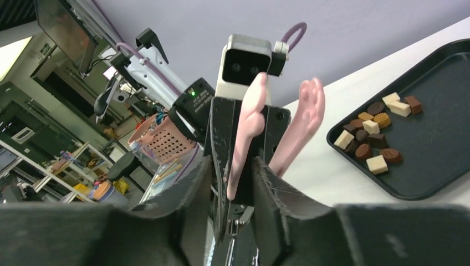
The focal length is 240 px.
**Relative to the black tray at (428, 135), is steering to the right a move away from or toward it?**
toward

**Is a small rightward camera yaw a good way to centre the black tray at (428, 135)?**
yes

